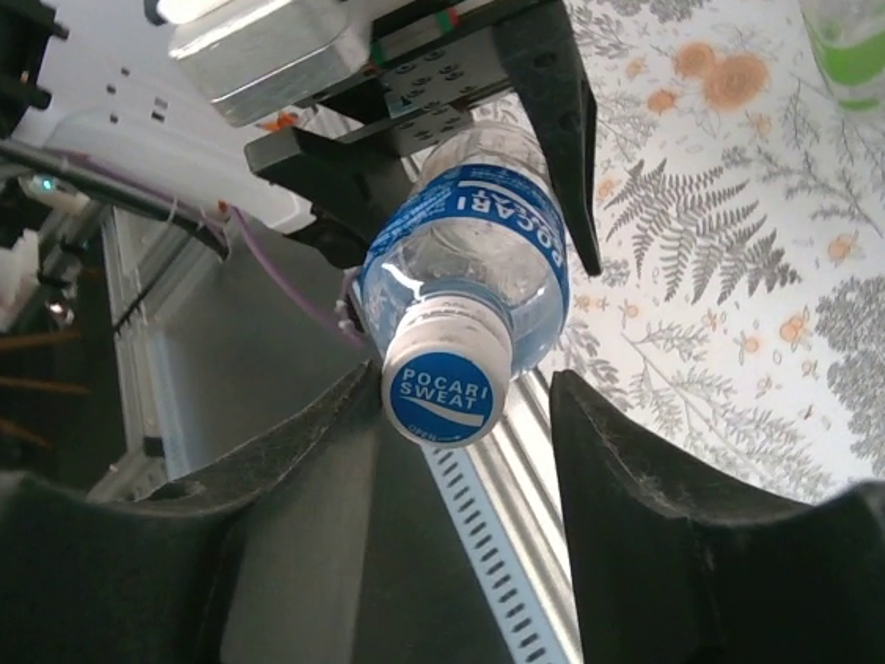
Considering only the vertical axis of the image, is the white cap located at x=439, y=379 down or up from the green-tinted bottle?
down
Quick check: is the hand left or right of the green-tinted bottle in the frame?
left
Moving the white cap located at x=439, y=379 toward the green-tinted bottle: is that a move to the left or to the right in this view?
right
How does the green-tinted bottle compare with the white cap located at x=439, y=379 in distance from the camera? Answer farther or closer.
farther
